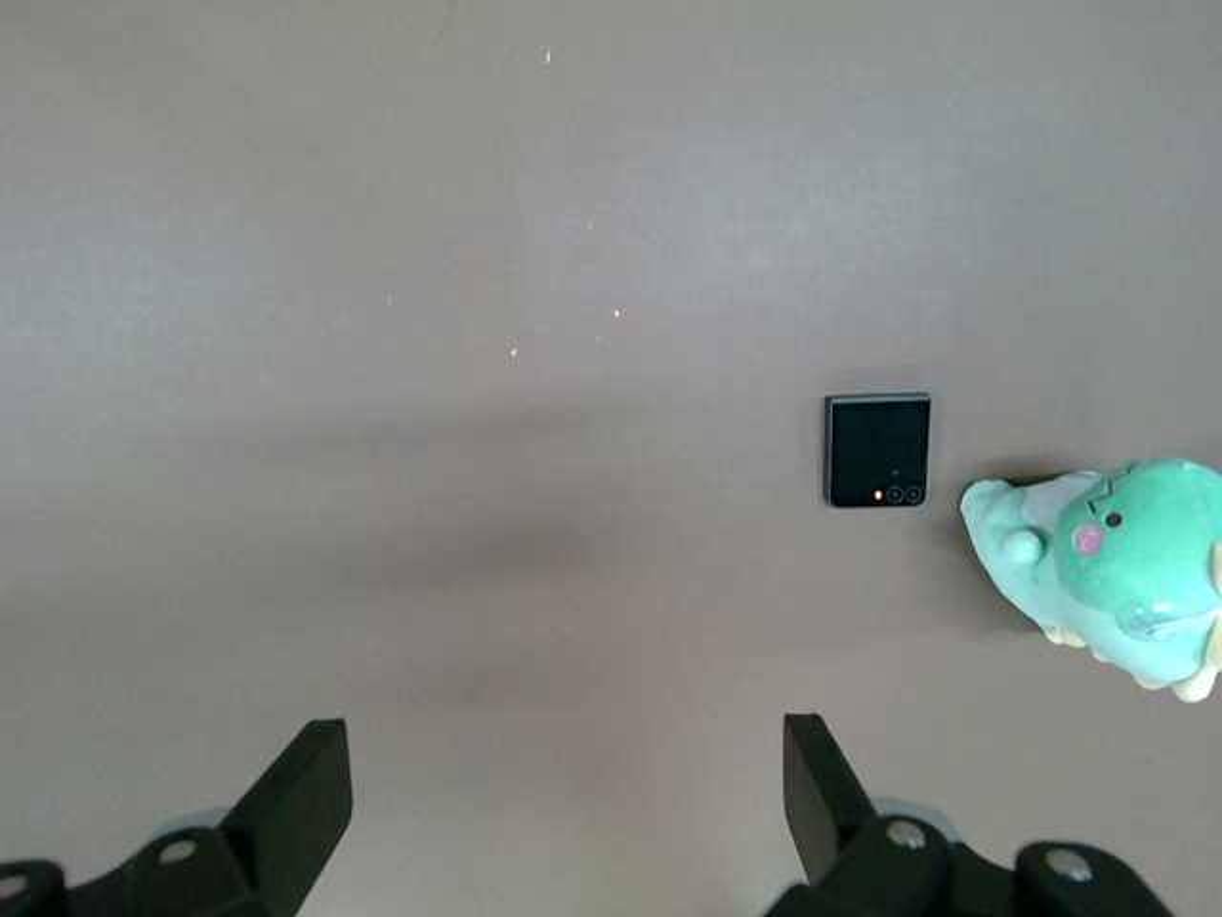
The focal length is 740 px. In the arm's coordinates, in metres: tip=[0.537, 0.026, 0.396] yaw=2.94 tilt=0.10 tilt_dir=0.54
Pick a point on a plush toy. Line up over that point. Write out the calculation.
Plush toy: pixel (1110, 558)
Where the gripper would land: (634, 443)
Offset right in the picture ≈ 0.267 m
Offset up in the picture ≈ -0.041 m
Picture right, in the arm's axes = (cos(yaw), sin(yaw)) = (cos(2.94), sin(2.94)) = (-0.980, 0.200)
Picture up, in the arm's axes = (-sin(yaw), cos(yaw)) = (-0.200, -0.980)
Move = offset right × picture right + offset up × picture up = 0.267 × (-0.980, 0.200) + (-0.041) × (-0.200, -0.980) = (-0.253, 0.094) m
Target = tip + move = (0.537, 0.026) + (-0.253, 0.094) = (0.284, 0.120) m
Length of the move = √((-0.253)² + 0.094²) = 0.270 m
Lined up to begin with (within 0.02 m)? 0.270 ≥ 0.02, so no
